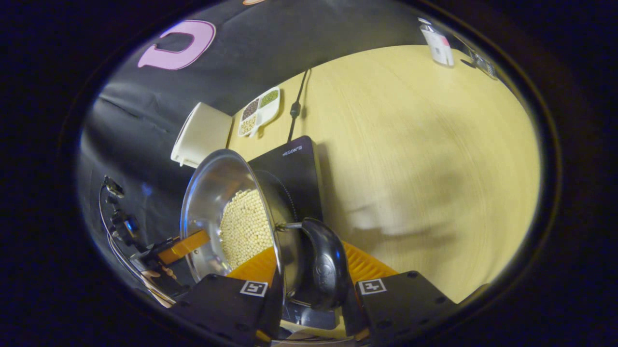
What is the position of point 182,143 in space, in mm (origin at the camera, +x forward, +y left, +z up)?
(296, 335, 101)

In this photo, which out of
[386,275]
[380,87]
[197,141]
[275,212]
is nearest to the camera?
[386,275]

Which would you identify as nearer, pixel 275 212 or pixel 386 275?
pixel 386 275

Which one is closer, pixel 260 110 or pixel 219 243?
pixel 219 243

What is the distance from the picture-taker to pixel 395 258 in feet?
0.509

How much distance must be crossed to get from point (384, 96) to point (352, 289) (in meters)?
0.305

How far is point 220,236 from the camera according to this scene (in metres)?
0.247

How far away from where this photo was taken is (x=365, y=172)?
211mm

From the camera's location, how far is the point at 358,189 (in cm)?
21.2

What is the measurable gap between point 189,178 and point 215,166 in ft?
1.540

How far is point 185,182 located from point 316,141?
63.0 cm

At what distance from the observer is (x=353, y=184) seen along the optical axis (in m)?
0.218

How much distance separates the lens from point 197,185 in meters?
0.239

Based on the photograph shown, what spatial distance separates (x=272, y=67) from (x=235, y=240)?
0.490m

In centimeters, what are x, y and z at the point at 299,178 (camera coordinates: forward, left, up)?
(20.4, 1.4, -0.1)

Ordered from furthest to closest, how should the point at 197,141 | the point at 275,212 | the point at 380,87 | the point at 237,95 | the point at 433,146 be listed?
the point at 237,95 → the point at 197,141 → the point at 380,87 → the point at 433,146 → the point at 275,212

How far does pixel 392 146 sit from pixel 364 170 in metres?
0.058

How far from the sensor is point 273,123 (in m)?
0.349

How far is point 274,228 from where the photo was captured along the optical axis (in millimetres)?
103

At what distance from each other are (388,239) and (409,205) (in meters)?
0.057

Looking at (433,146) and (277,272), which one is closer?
(277,272)

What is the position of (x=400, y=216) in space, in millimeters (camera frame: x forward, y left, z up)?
(170, -117, -57)

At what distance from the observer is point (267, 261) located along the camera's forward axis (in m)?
0.100
